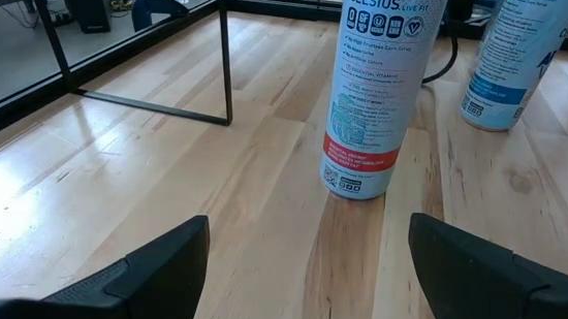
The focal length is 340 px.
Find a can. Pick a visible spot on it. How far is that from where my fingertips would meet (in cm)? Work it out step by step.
Where the fingertips would meet: pixel (309, 232), depth ≈ 11.0 cm
Can: pixel (527, 32), depth ≈ 29.1 cm
Ahead = object depth - fingertip depth = 29.1 - 11.0 = 18.1 cm
Right of the fingertips ≈ 20.9 cm
Down from the fingertips ≈ -14.4 cm
Total distance = √(ahead² + right² + down²) = √(18.1² + 20.9² + (-14.4)²) = 31.2 cm
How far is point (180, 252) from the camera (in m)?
0.08
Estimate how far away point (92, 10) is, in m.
2.98
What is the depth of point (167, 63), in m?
0.46
